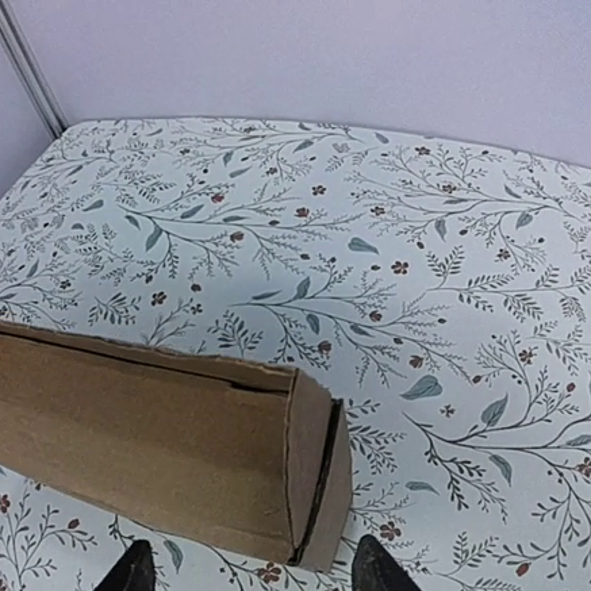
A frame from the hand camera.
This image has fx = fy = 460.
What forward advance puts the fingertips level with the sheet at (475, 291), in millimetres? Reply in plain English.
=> Ignoring sideways offset, the sheet at (475, 291) is ahead of the fingertips along the tool axis by 294 millimetres.
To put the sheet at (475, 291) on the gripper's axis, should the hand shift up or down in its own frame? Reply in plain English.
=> In the end effector's frame, pointing straight at the sheet at (475, 291) requires the gripper to move down.
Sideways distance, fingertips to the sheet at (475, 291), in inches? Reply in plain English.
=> Centering the tool tip on the sheet at (475, 291) calls for a sideways translation of 8.1 inches right.
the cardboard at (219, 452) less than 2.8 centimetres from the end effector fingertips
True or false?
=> false
